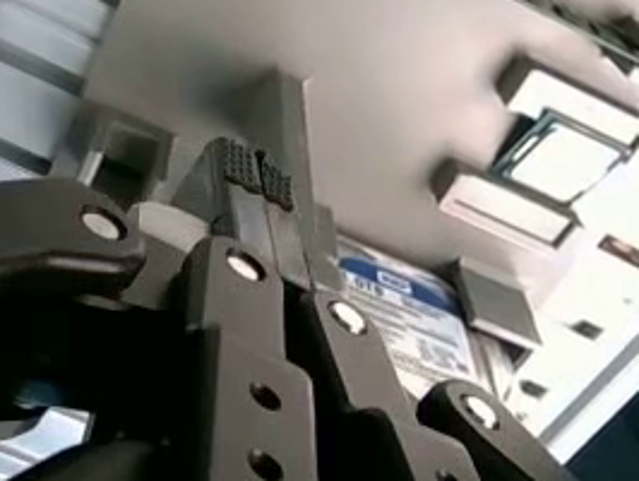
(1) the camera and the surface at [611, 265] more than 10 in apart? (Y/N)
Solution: Y
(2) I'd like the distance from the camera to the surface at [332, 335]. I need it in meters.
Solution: Approx. 0.126 m
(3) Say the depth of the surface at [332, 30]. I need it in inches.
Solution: Approx. 14.0 in
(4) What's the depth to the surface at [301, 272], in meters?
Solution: Approx. 0.144 m
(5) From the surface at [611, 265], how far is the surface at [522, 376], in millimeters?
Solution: Approx. 68 mm
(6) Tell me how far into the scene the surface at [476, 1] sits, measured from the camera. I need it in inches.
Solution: Approx. 14.0 in
